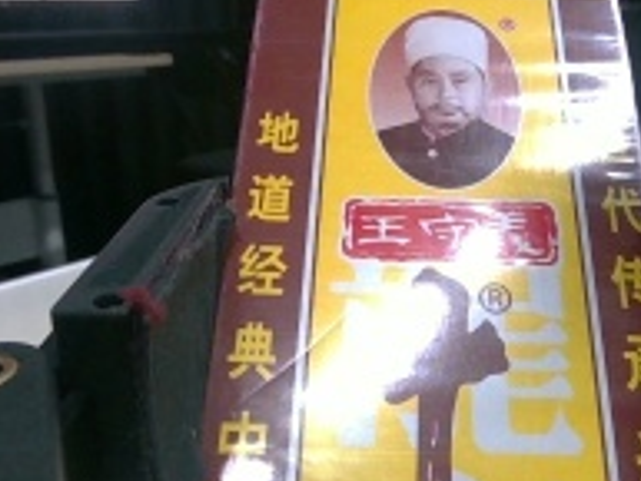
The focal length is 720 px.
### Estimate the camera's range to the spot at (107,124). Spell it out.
Two thousand three hundred ninety-seven millimetres.

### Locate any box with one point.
(443,343)

